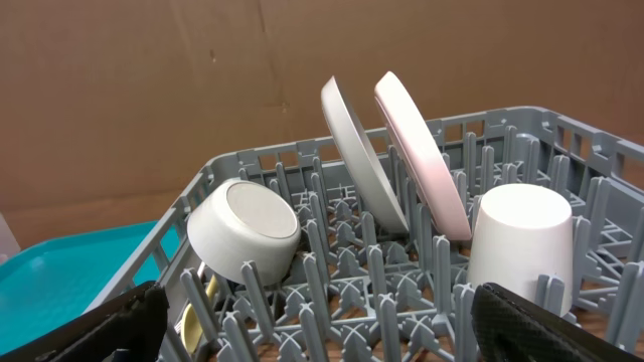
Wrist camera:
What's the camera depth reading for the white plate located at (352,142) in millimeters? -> 275 millimetres
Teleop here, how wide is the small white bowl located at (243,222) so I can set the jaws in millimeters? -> 107 millimetres
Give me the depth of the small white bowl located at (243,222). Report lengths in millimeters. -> 297 millimetres
